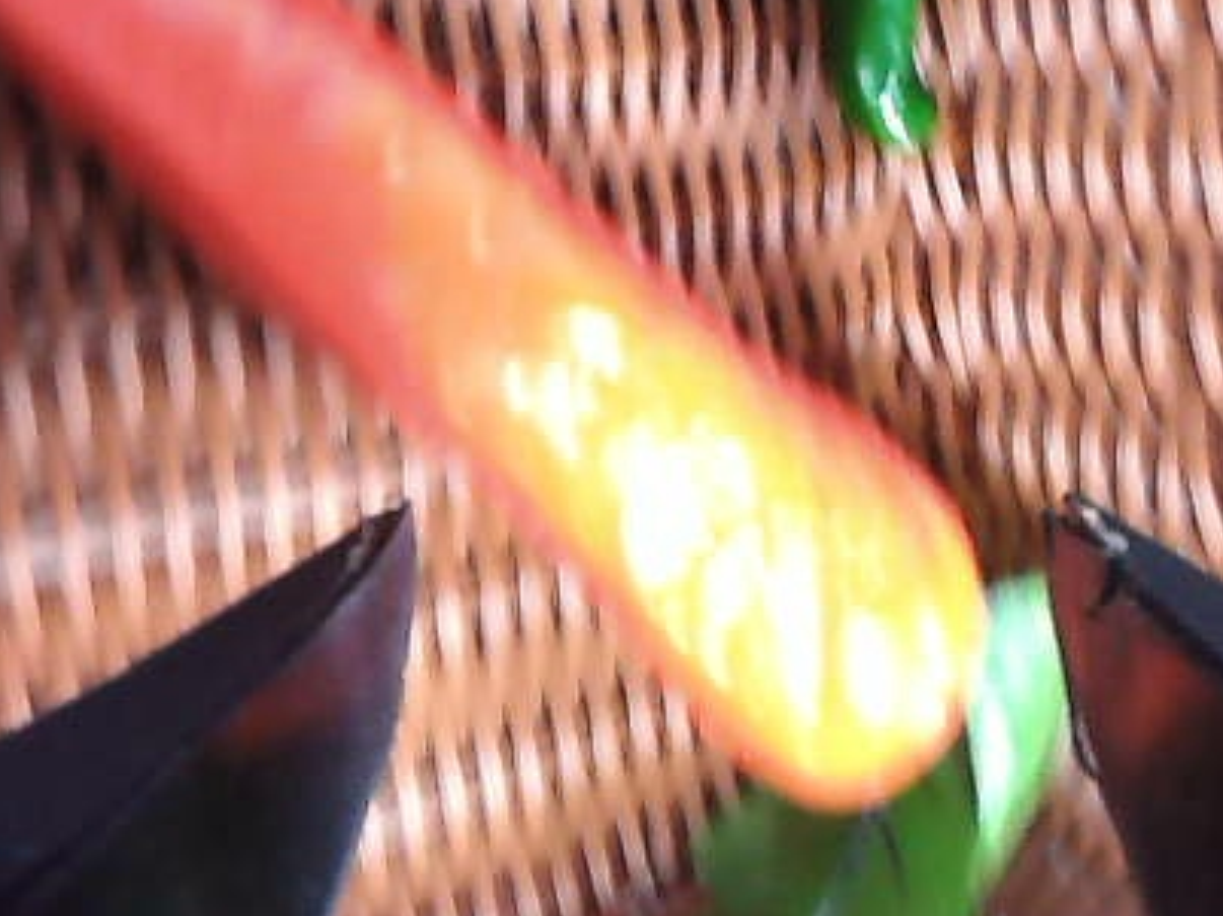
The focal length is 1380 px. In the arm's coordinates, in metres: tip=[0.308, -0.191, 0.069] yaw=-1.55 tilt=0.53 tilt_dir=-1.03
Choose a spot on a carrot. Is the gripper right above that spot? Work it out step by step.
Carrot: at (293, 104)
Going straight down, the gripper lands at: (737, 545)
Gap right in the image: about -0.036 m
Gap up in the image: about 0.043 m
Image right, in the arm's axes = (cos(yaw), sin(yaw)) = (cos(-1.55), sin(-1.55)) = (0.021, -1.000)
Image up, in the arm's axes = (-sin(yaw), cos(yaw)) = (1.000, 0.021)
Move = gap right * image right + gap up * image up = -0.036 * (0.021, -1.000) + 0.043 * (1.000, 0.021) = (0.042, 0.037) m
Goal = tip + move = (0.308, -0.191) + (0.042, 0.037) = (0.350, -0.154) m
Distance to move = sqrt(0.042^2 + 0.037^2) = 0.056 m
Lined up (within 0.02 m)? 0.056 >= 0.02, so no
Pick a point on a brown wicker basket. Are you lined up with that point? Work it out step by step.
Brown wicker basket: at (28, 445)
Going straight down, the gripper lands at: (737, 545)
Gap right in the image: about -0.060 m
Gap up in the image: about 0.007 m
Image right, in the arm's axes = (cos(yaw), sin(yaw)) = (cos(-1.55), sin(-1.55)) = (0.021, -1.000)
Image up, in the arm's axes = (-sin(yaw), cos(yaw)) = (1.000, 0.021)
Move = gap right * image right + gap up * image up = -0.060 * (0.021, -1.000) + 0.007 * (1.000, 0.021) = (0.006, 0.060) m
Goal = tip + move = (0.308, -0.191) + (0.006, 0.060) = (0.314, -0.131) m
Distance to move = sqrt(0.006^2 + 0.060^2) = 0.060 m
Lined up (within 0.02 m)? 0.060 >= 0.02, so no
